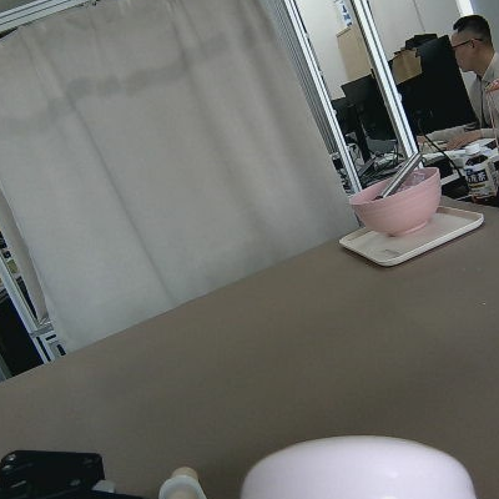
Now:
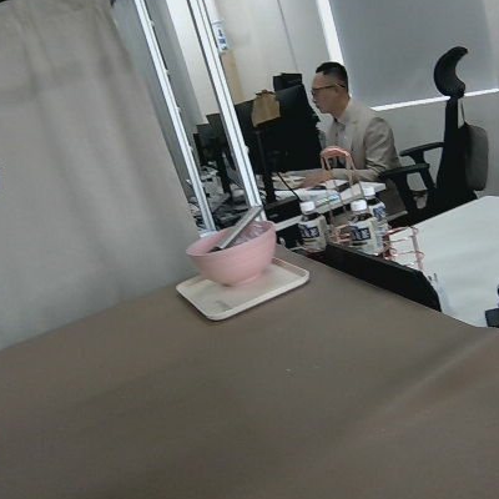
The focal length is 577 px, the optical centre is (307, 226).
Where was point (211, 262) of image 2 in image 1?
[375, 210]
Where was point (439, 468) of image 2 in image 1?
out of view
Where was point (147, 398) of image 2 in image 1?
[333, 337]
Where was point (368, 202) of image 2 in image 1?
out of view
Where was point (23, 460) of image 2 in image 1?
[219, 395]
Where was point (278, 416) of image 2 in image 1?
[486, 346]
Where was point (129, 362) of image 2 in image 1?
[304, 308]
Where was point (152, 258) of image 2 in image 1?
[303, 224]
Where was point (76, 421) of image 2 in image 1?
[264, 360]
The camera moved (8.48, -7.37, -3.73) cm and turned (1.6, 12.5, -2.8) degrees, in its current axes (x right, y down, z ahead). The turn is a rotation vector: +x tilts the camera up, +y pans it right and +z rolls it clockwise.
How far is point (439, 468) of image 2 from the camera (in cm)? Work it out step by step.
In image 1: out of view, so can't triangulate
Depth: about 54.5 cm
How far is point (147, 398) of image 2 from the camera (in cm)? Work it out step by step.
In image 1: (333, 337)
Lens distortion: small
With the camera's turn undone = (333, 337) rotated by (-1.6, -12.5, 2.8) degrees = (200, 354)
Shift in x = 200 - 147 = 53 px
Pixels from centre = 200 - 307 = -107 px
Depth = (focal length * move right - pixels from centre * move ahead) / shift = (577 * 8.48 - (-107) * (-3.73)) / 53 = (4892.96 - 399.11) / 53 = 4493.85 / 53 = 84.8 cm
